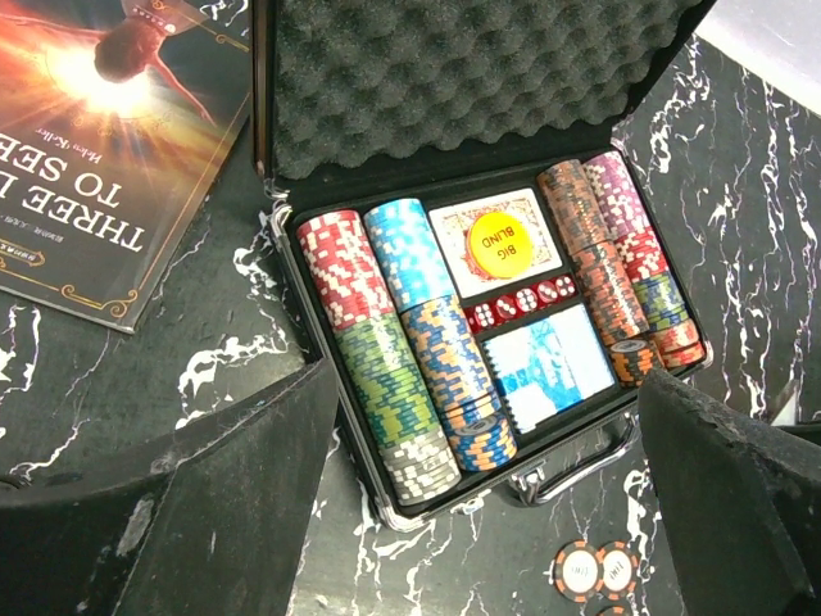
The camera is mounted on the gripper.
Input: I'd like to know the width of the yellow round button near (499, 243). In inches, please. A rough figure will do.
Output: Something like 2 in.
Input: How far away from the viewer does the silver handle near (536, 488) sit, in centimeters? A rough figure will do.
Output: 37 cm from the camera.
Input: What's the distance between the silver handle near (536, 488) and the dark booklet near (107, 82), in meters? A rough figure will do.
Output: That's roughly 0.36 m.
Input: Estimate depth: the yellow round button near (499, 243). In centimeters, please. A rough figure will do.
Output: About 39 cm from the camera.
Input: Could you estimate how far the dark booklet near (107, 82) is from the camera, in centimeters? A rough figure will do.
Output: I'd say 32 cm.
